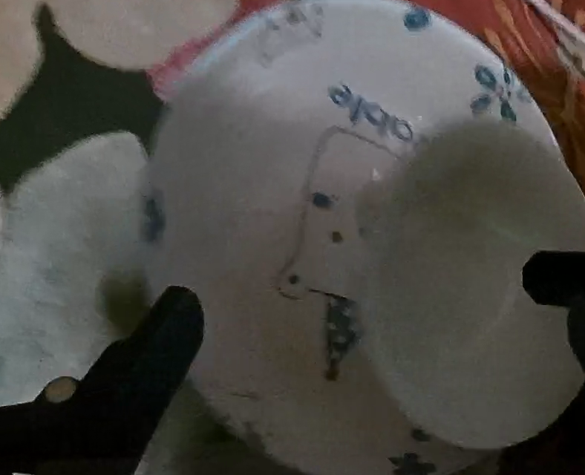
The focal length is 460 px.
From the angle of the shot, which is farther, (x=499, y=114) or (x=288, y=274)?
(x=499, y=114)

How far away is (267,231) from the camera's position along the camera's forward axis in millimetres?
165

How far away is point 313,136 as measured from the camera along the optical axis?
0.579ft

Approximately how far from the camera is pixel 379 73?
7.22 inches

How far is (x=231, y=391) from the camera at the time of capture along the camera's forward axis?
0.136m

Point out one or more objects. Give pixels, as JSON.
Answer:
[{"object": "plain white bowl", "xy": [474, 294]}]

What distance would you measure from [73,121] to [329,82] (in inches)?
4.59

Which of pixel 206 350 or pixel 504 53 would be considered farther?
pixel 504 53

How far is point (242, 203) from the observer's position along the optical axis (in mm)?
161

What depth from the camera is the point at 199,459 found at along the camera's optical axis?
0.581 feet

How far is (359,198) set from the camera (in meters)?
0.181

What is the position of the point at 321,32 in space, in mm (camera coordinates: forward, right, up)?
(165, 9, 79)

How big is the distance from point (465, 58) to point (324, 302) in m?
0.122

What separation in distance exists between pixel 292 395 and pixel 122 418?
0.083 meters

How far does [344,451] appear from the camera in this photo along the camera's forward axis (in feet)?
0.474

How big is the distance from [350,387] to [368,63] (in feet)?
0.431

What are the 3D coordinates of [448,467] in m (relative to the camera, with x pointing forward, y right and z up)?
(0.144, 0.051, -0.086)

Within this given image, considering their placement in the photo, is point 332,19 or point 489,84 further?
point 489,84
